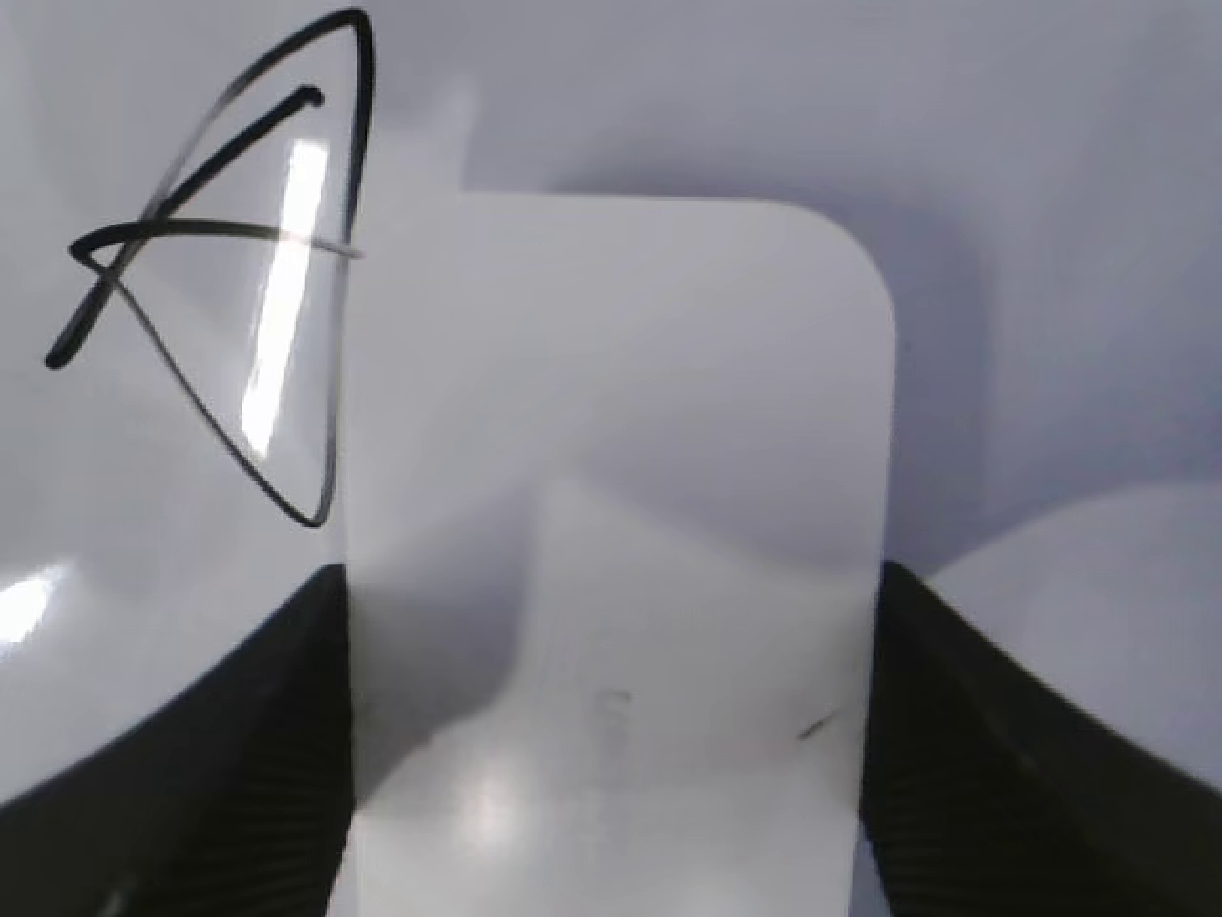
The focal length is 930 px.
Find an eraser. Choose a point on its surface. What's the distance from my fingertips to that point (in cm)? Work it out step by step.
Where the fingertips would meet: at (606, 620), depth ≈ 12.1 cm
Eraser: at (623, 556), depth ≈ 11.1 cm
Ahead = object depth − fingertip depth = 11.1 − 12.1 = -1.0 cm
Right of the fingertips ≈ 0.2 cm
Down from the fingertips ≈ -1.0 cm
Total distance = √(ahead² + right² + down²) = √((-1.0)² + 0.2² + (-1.0)²) = 1.4 cm
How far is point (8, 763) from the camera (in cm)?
20.1
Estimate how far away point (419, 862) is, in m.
0.115
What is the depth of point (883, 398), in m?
0.109
